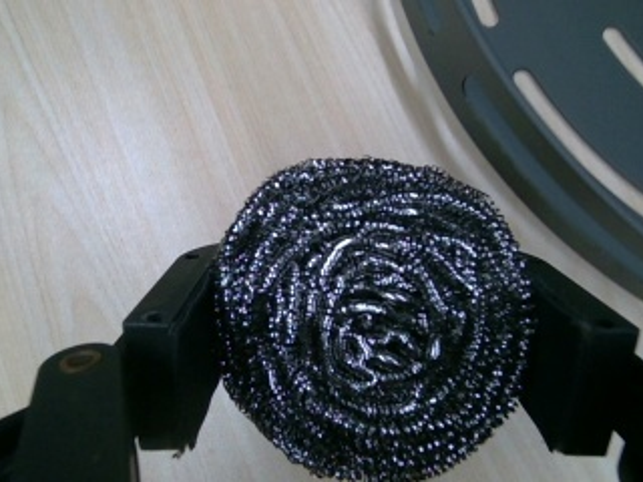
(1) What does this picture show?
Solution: A shiny metal scourer sits between two black gripper fingers above a light wood-grain surface, with part of a dark, slotted, curved object at the upper right.
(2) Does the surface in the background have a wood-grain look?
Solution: Yes, it has a light wood-grain look.
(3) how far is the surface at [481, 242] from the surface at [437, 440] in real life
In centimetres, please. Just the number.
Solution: 3.6
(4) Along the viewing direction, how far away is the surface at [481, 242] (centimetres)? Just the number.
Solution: 7.7
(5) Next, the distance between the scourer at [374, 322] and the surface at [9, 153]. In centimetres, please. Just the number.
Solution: 17.5
